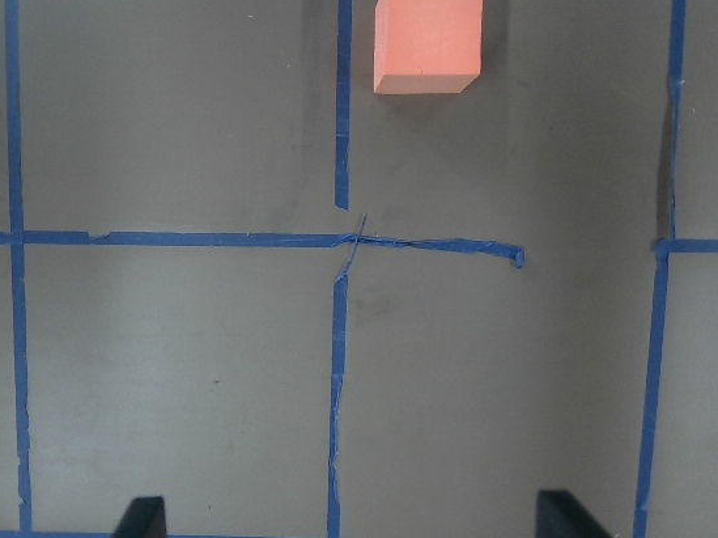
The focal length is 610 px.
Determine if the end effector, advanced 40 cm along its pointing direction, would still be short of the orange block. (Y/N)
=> N
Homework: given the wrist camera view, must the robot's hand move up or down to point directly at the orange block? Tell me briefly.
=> Up, in its own frame.
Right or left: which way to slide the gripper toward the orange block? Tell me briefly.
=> Right!
